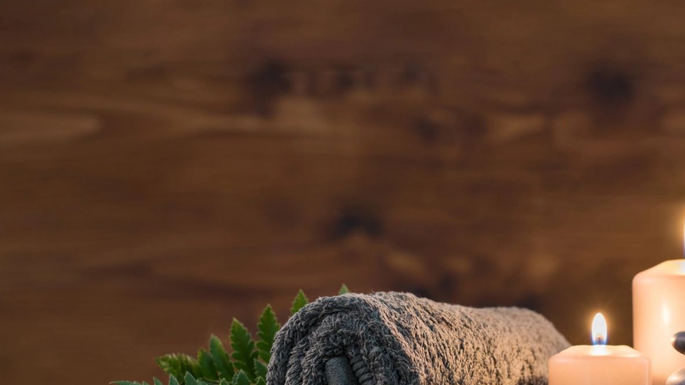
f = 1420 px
Could you estimate how far the gray towel at 411,381 is from the camera? A rough figure will do.
35 inches.
